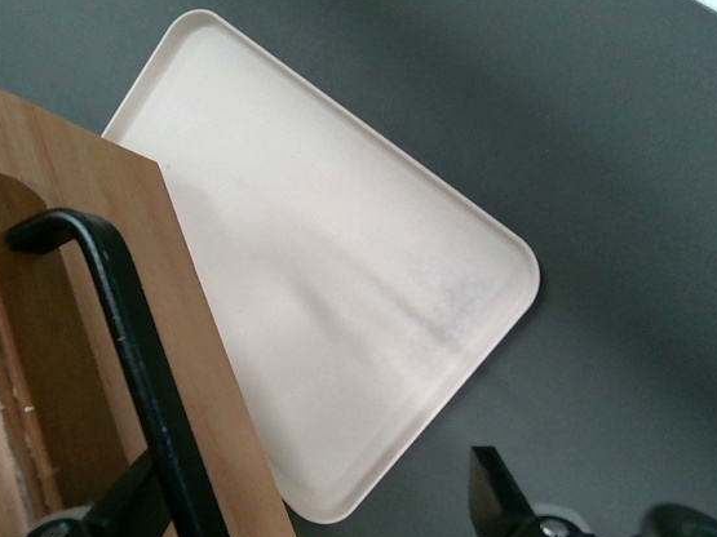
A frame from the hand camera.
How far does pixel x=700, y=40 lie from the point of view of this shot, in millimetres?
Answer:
333 millimetres.
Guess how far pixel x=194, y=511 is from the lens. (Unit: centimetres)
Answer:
The camera is 12.1 centimetres from pixel x=194, y=511.
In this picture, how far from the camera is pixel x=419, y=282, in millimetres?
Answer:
Depth: 375 millimetres.
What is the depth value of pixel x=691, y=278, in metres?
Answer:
Somewhere near 0.327 metres.
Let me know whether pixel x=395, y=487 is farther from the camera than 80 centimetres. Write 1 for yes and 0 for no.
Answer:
0
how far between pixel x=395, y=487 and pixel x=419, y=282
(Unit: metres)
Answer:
They're about 0.157 metres apart.
